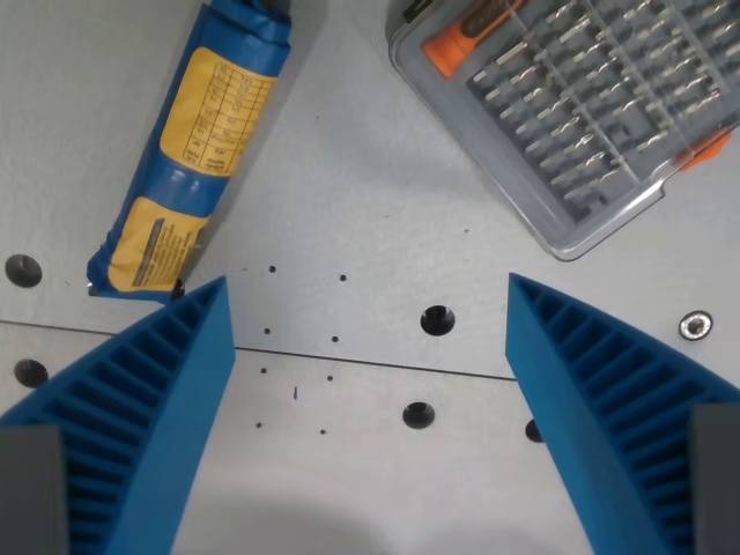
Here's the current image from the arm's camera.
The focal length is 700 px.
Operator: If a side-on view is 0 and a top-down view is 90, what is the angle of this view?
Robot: 64°
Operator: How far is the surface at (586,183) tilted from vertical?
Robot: 84°
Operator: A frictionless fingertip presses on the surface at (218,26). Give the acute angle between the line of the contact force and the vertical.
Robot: 34°
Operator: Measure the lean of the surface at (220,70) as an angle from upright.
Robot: 75°
